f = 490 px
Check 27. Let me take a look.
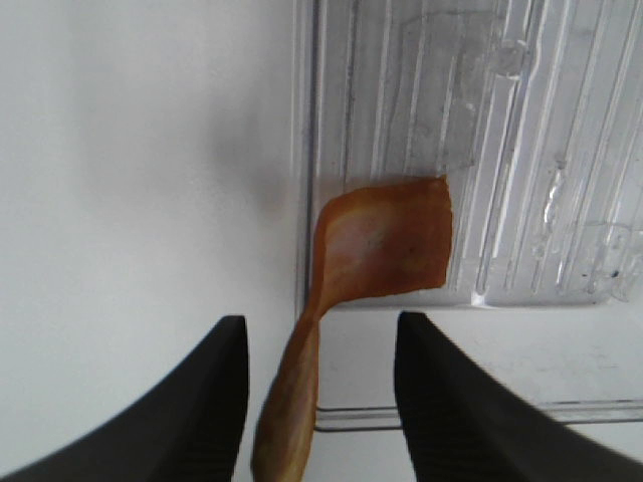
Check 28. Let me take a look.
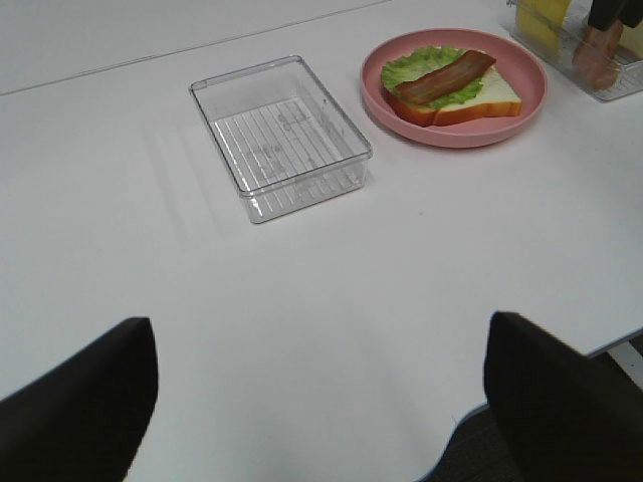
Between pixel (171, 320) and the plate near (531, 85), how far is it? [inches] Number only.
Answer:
18.3
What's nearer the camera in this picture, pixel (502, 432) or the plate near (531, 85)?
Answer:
pixel (502, 432)
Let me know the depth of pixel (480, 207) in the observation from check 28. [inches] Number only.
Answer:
18.9
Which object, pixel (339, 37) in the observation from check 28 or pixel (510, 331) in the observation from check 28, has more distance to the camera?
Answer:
pixel (339, 37) in the observation from check 28
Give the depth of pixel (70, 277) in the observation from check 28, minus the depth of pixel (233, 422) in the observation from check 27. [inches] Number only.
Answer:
13.4
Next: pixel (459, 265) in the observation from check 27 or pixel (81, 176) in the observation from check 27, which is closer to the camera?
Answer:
pixel (81, 176) in the observation from check 27
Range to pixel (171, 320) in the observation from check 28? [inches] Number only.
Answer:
16.2
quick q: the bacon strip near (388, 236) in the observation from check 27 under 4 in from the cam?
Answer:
No.
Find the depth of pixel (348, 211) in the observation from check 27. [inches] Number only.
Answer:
6.6
